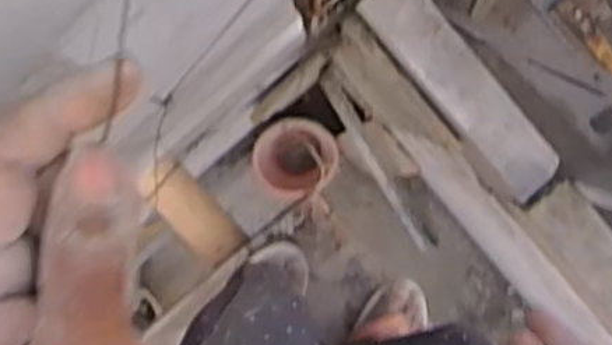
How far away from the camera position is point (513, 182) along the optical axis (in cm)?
111.3

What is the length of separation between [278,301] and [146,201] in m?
0.553

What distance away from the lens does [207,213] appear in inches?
50.35

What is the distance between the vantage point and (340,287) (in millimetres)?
1223

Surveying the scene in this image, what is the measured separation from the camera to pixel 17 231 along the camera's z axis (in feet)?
0.746

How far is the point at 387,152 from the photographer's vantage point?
111.11 inches

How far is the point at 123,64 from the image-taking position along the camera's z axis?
23.0 cm

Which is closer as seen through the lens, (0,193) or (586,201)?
(0,193)

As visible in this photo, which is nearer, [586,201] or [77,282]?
[77,282]

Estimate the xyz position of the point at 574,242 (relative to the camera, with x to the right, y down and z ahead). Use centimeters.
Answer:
(37.9, 9.9, 111.6)

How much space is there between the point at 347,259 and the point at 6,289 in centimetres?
101.6

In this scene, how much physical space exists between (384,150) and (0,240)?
2.611m

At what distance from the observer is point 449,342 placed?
30.70 inches

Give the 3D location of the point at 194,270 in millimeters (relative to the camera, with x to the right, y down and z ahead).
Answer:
(-170, 151, 1279)

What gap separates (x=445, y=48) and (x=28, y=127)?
92.4cm

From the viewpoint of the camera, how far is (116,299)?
8.82 inches

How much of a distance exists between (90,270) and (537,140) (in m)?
0.956

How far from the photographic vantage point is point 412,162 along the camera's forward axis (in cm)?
292.5

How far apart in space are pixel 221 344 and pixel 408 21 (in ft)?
1.787

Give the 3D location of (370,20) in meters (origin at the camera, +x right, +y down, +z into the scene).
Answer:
(0.089, -0.206, 1.092)
